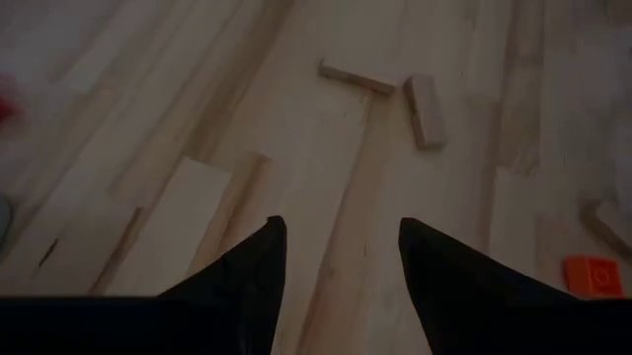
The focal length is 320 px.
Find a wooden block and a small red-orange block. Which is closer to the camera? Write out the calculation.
Wooden block: at (420, 90), depth ≈ 31.3 cm
Small red-orange block: at (591, 272), depth ≈ 27.0 cm
Compare the depths: 27.0 < 31.3
Closer to the camera: small red-orange block
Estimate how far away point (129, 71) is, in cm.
27.6
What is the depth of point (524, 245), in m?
0.291
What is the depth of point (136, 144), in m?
0.255
